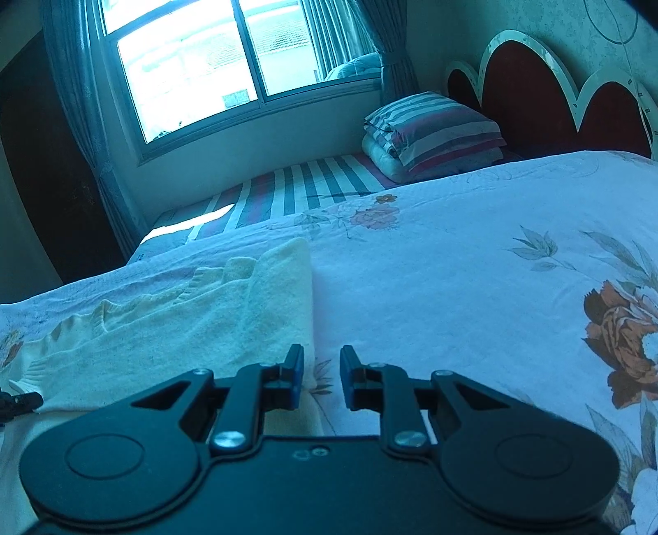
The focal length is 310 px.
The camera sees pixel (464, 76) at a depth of 131 cm.
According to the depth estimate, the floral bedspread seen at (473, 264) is 25 cm from the camera.
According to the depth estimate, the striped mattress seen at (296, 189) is 144 cm from the camera.
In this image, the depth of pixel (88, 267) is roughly 193 cm.
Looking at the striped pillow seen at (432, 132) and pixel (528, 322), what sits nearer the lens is pixel (528, 322).
